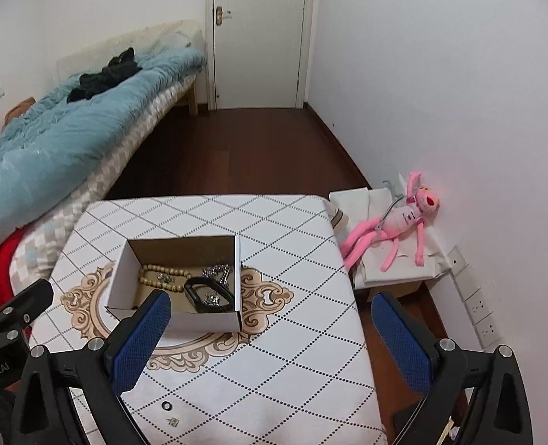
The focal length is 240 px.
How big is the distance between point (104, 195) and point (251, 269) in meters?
0.526

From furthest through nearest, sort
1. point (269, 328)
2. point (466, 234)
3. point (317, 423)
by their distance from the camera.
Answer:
1. point (466, 234)
2. point (269, 328)
3. point (317, 423)

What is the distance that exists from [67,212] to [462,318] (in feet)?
3.822

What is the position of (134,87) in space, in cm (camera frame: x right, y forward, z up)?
(-62.4, 83.2, 61.1)

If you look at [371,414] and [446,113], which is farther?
[446,113]

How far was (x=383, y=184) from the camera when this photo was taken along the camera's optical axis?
0.976 metres

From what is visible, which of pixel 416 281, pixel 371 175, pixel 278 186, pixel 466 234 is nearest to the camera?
pixel 466 234

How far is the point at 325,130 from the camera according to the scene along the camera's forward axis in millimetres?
1760

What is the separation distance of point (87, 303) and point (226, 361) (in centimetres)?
25.4

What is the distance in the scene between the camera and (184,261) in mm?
361

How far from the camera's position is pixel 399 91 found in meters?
0.806

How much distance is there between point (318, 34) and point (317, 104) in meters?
0.653

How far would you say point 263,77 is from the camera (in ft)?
6.382

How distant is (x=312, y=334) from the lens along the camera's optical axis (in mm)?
307

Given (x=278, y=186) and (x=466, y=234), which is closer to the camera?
(x=466, y=234)

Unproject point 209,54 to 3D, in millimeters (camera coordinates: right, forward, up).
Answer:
(-563, 1706, 1481)

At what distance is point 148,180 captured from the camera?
126.7cm

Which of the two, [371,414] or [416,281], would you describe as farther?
[416,281]

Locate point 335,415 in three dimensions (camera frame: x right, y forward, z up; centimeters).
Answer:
(7.7, 22.4, -24.0)

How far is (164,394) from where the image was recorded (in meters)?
0.228

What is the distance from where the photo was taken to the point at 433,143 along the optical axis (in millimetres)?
678

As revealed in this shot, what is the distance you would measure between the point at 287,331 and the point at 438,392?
0.288 metres

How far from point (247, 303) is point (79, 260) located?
34.0cm
